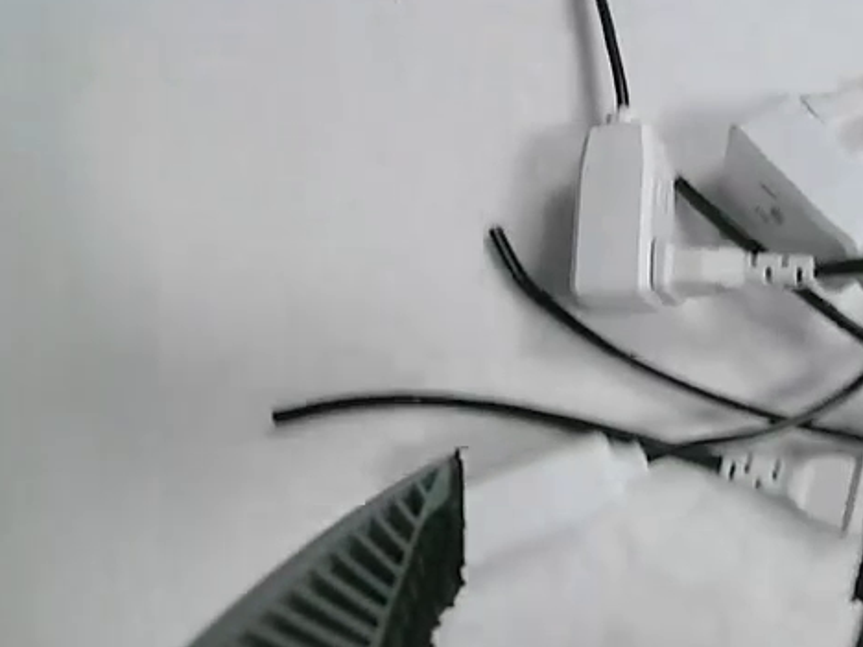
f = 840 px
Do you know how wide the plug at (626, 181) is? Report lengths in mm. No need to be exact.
24 mm
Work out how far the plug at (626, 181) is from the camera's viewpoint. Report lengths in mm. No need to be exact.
201 mm
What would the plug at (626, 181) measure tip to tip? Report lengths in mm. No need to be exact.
48 mm
